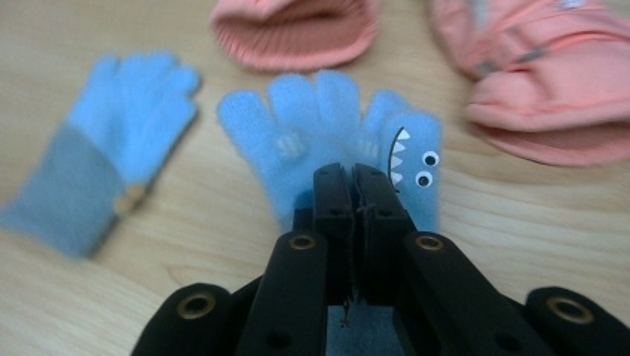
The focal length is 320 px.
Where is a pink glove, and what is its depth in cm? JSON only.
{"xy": [281, 34], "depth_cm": 19.2}
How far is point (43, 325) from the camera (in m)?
0.154
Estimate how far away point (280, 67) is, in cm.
20.1
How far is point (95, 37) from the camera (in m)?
0.236
